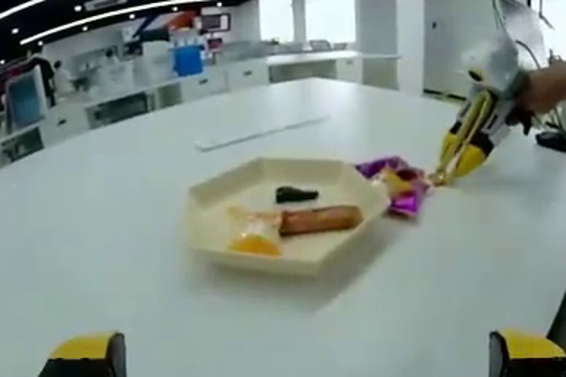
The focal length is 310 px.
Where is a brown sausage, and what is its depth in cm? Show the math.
Pixel: (342, 217)
Edges: (280, 224), (361, 215)
Span in the image = sqrt((361 - 280)^2 + (224 - 215)^2) = 81 px
True span: about 8.4 cm
Depth = focal length * true span / span in the image = 310 * 8.4 / 81 = 32.1 cm
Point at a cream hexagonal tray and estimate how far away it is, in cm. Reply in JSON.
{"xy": [248, 185], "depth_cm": 40.0}
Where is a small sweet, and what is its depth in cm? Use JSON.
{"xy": [286, 192], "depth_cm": 36.6}
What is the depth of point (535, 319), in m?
0.193
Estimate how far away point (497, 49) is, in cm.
29.2
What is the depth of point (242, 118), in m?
0.775
